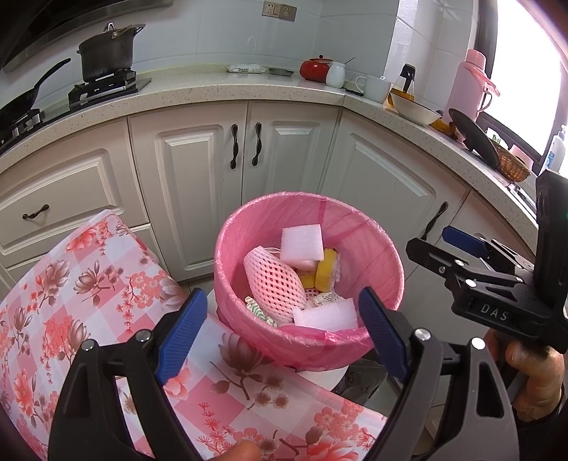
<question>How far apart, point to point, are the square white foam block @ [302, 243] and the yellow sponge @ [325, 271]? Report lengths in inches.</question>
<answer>~2.6 in</answer>
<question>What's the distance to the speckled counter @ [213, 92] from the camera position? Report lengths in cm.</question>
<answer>~38.4 cm</answer>
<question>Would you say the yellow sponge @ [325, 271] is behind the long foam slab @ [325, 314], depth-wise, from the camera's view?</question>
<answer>Yes</answer>
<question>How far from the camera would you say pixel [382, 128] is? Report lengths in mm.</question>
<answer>~479 mm</answer>
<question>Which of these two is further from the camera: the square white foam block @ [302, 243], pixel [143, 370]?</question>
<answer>The square white foam block @ [302, 243]</answer>
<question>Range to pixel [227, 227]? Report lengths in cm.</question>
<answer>~25.9 cm</answer>
